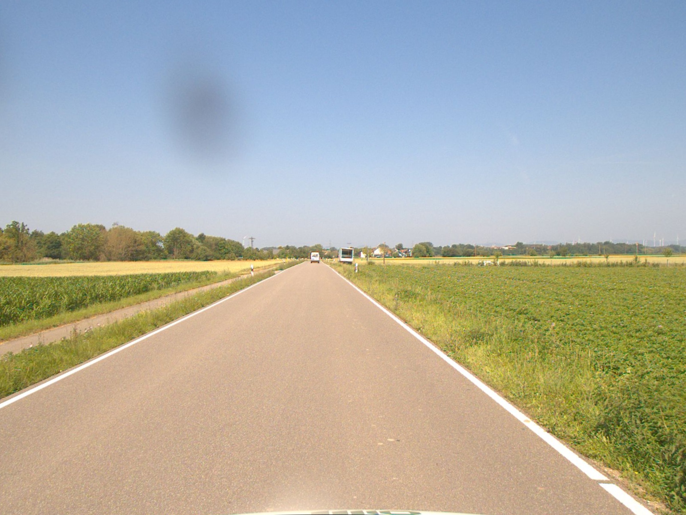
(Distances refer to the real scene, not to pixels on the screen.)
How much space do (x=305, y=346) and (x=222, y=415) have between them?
5014 mm

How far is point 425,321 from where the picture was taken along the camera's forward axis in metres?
15.3

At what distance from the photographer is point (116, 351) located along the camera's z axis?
39.8 feet

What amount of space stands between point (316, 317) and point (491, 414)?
10.6m

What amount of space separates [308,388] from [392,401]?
1184 millimetres

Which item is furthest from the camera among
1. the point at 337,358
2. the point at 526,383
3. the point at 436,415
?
the point at 337,358

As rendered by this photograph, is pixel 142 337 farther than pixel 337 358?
Yes

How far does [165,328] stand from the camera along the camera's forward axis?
52.1 ft

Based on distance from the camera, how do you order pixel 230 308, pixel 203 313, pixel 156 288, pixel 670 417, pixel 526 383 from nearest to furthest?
pixel 670 417, pixel 526 383, pixel 203 313, pixel 230 308, pixel 156 288

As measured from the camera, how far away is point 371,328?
1467 cm

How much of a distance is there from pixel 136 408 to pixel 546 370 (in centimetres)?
482

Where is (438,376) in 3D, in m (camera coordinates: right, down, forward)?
(1.24, 1.47, 9.00)

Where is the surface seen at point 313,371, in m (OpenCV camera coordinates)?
(-0.39, 1.45, 9.27)

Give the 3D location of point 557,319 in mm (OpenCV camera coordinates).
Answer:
(5535, 1528, 17986)

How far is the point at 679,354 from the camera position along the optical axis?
1155 centimetres

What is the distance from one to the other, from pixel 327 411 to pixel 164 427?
157cm

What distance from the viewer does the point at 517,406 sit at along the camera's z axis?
23.8ft

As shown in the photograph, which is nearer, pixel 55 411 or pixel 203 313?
pixel 55 411

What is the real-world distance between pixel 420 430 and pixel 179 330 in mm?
10242

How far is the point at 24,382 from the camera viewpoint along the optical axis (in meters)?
8.97

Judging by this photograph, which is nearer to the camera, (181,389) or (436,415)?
(436,415)

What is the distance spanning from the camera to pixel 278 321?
53.2 feet

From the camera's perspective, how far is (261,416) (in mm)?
6682
